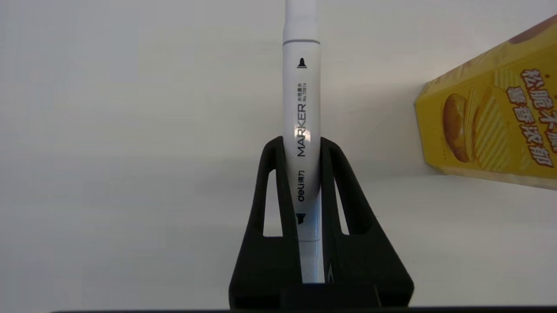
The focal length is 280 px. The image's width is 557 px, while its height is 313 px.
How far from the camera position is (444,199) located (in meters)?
0.183

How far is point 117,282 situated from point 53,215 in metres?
0.066

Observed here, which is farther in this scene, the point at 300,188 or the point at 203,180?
the point at 203,180

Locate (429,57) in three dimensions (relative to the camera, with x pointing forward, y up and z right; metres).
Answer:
(0.184, 0.066, 0.099)

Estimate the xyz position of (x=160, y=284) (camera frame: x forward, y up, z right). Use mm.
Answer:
(194, -89, -82)

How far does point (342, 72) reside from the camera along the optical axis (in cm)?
18.8

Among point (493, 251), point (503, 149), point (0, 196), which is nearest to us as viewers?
point (503, 149)

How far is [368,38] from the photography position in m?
0.188

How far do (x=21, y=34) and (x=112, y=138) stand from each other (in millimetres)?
100

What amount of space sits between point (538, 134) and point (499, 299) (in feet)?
0.479

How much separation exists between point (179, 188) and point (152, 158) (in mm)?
28

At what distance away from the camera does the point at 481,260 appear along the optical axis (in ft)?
0.592

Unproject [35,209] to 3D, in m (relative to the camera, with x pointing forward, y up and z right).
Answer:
(0.202, -0.038, -0.174)

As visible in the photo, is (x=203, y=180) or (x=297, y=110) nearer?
(x=297, y=110)

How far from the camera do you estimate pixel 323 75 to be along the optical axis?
189 millimetres

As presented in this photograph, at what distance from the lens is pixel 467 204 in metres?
0.182

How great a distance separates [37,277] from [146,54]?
176 millimetres

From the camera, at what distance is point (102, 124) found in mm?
199

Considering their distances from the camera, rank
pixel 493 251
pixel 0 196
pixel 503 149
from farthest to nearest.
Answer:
pixel 0 196 > pixel 493 251 > pixel 503 149

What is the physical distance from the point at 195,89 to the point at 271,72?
0.177 ft

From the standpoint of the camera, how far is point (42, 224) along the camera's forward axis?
0.660 feet

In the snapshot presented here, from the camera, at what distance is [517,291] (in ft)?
0.586

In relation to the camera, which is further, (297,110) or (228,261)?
(228,261)
